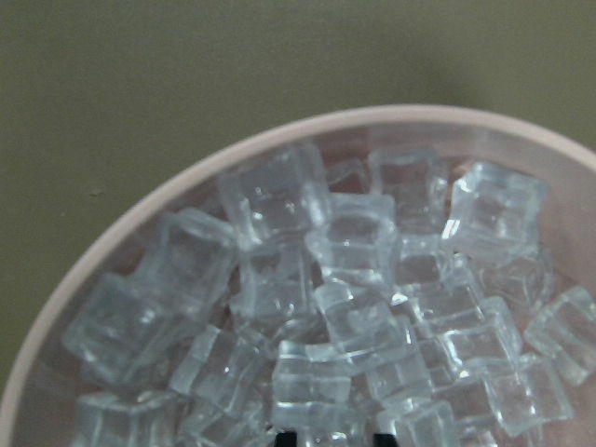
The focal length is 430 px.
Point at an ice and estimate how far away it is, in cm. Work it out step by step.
Location: (413, 174)
Edge pixels: (406, 149), (412, 232)
Size in pixels = sqrt((412 - 406)^2 + (232 - 149)^2) = 83 px
True size ≈ 2.5 cm
Depth = focal length * true size / size in pixels = 430 * 2.5 / 83 = 13.0 cm
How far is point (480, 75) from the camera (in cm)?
19.3
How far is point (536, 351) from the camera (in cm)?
15.5
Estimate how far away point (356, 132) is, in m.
0.101
